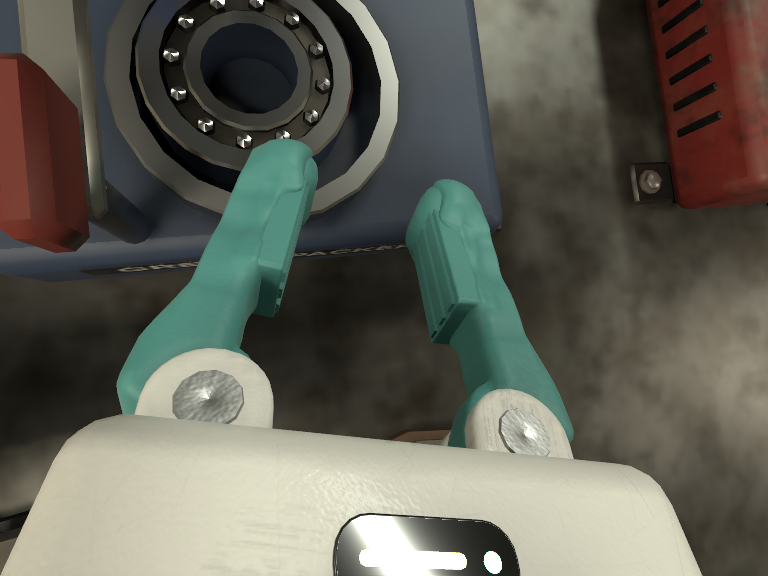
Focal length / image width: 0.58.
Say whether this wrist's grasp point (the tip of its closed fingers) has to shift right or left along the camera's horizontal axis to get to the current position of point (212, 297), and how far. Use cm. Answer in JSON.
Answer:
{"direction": "left", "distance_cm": 2.4}

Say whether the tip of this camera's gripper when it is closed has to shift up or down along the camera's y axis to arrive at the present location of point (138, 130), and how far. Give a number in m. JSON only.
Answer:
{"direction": "up", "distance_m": 0.029}

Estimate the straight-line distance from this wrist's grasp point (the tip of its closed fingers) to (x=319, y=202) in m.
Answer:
0.049

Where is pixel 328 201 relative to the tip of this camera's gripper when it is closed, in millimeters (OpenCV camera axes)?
(-15, -8, 46)

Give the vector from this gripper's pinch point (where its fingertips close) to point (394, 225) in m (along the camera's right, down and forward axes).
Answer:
(0.009, -0.002, 0.067)

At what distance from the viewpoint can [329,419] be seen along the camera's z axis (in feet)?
0.733

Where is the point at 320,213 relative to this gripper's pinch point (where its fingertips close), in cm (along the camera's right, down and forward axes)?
(-1.8, -0.4, 4.6)

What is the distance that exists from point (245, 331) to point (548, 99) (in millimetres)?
218

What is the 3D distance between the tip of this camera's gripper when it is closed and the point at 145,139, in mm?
85

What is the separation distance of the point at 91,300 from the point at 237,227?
150 millimetres

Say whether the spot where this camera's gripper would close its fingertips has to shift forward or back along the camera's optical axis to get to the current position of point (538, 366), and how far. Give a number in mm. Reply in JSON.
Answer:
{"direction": "back", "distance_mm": 32}

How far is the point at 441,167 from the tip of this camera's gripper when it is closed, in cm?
8.4

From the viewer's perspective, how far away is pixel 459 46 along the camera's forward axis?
200 mm

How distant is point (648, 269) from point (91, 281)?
303mm

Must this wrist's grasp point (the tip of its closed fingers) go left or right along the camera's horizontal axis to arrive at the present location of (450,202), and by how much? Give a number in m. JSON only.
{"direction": "right", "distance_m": 0.021}

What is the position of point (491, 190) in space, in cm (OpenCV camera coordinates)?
(4.7, -4.3, 19.9)

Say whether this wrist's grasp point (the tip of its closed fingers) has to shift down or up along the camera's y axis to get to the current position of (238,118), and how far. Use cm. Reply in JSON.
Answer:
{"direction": "up", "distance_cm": 3.3}

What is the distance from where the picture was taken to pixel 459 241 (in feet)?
0.351

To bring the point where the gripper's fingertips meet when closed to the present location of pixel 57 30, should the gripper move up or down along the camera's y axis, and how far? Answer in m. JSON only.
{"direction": "up", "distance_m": 0.037}

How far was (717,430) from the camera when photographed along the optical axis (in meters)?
0.283
